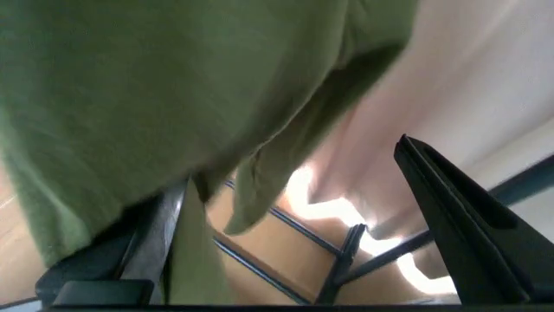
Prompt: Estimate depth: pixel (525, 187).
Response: Close to 24.5 cm.

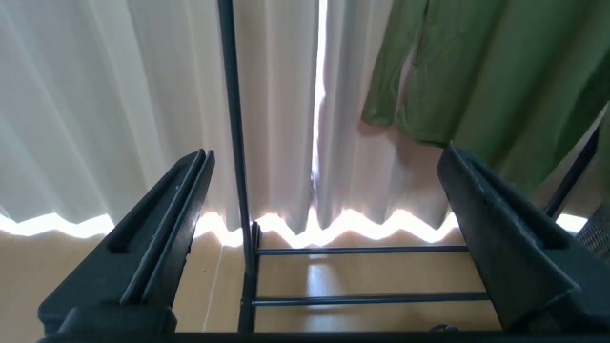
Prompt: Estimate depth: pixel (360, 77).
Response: Close to 74.6 cm.

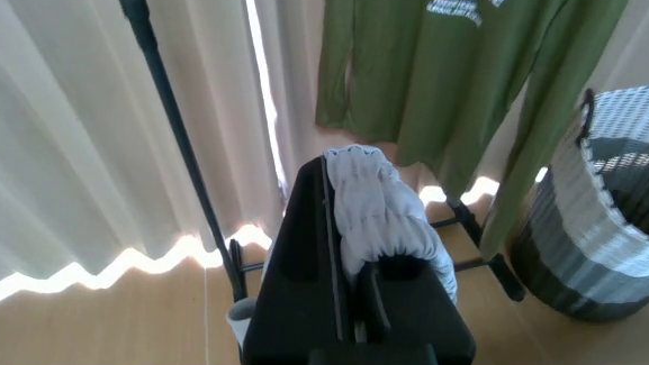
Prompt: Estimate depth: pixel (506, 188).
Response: Close to 66.2 cm.

